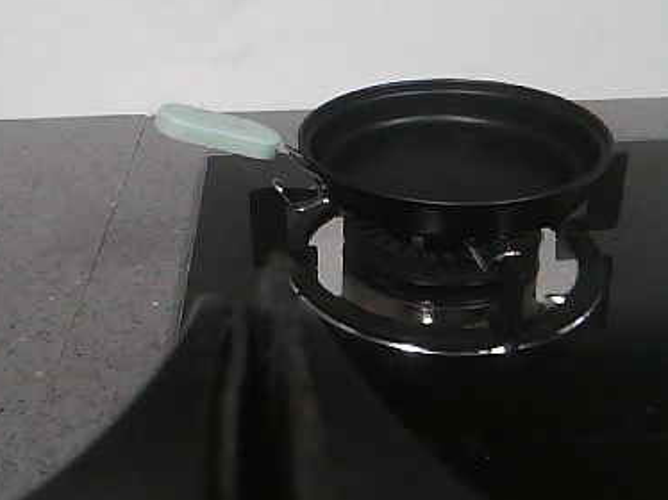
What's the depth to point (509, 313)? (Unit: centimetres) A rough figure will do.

Approximately 46 cm.

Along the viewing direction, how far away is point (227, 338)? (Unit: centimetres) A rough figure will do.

I'd say 11 cm.

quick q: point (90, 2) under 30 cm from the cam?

No.

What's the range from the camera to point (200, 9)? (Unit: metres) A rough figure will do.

Its depth is about 0.71 m.

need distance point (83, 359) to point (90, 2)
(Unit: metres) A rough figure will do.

It's about 0.37 m.

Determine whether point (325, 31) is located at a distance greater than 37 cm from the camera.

Yes.

